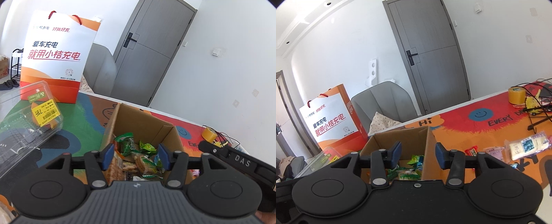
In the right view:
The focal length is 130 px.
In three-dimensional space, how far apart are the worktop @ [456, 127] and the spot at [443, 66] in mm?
About 1602mm

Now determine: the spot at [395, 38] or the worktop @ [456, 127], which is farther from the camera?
The spot at [395, 38]

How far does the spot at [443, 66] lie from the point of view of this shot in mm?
About 1802mm

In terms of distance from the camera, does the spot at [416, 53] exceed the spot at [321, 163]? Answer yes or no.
Yes

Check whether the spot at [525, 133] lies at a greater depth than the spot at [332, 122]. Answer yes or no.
No

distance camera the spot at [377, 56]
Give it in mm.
About 1687mm

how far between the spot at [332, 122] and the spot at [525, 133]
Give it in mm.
About 628mm

